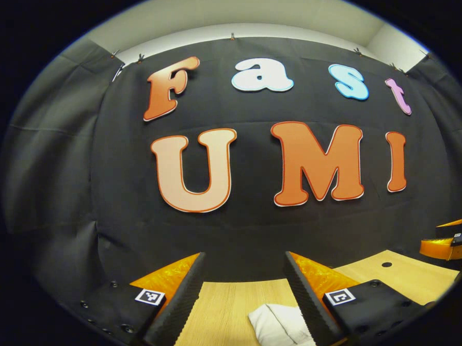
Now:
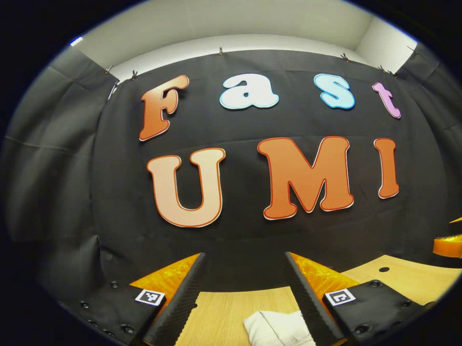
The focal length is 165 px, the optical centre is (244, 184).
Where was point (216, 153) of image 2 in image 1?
[226, 134]
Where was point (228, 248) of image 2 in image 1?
[234, 235]
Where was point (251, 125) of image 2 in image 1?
[264, 108]
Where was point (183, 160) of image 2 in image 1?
[190, 141]
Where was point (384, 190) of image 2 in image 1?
[392, 184]
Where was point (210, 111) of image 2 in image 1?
[221, 91]
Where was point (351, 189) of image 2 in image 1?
[362, 179]
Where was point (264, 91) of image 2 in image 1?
[278, 75]
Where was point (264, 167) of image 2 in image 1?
[277, 150]
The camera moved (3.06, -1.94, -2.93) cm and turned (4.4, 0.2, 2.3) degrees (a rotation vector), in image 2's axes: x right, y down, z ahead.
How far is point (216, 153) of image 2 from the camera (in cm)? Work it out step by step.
Same point in image 1: (226, 134)
Lens distortion: too large to triangulate
Depth by eye ≈ 54.7 cm
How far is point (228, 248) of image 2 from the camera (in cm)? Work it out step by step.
Same point in image 1: (234, 235)
Lens distortion: too large to triangulate
Depth by eye ≈ 54.9 cm
